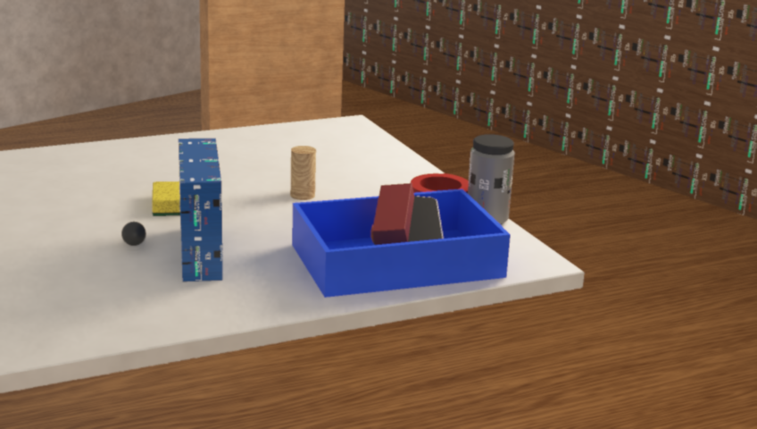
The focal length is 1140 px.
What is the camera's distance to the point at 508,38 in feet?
17.615

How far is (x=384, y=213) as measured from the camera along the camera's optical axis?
1805 millimetres

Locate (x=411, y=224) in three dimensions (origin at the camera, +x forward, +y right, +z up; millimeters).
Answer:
(1844, 53, -17)

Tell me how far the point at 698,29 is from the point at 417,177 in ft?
9.548

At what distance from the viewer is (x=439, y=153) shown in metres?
5.234

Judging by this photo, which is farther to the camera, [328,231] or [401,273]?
[328,231]

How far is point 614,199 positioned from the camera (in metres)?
4.782

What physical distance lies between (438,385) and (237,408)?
1.942 feet

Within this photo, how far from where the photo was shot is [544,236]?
4.391 m

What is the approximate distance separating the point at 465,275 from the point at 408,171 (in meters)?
0.501

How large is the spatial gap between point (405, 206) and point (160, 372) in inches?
68.47

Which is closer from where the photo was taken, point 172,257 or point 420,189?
point 172,257

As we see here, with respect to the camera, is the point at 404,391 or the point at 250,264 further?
the point at 404,391

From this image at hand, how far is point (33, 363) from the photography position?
150.9 cm

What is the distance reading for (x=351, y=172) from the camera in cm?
222.6

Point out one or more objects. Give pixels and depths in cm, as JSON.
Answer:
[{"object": "jar", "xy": [492, 174], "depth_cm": 196.3}, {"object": "box", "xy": [200, 210], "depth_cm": 171.2}]

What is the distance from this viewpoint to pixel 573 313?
3.800 metres

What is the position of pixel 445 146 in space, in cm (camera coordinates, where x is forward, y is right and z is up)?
(533.1, 31.0, 31.8)
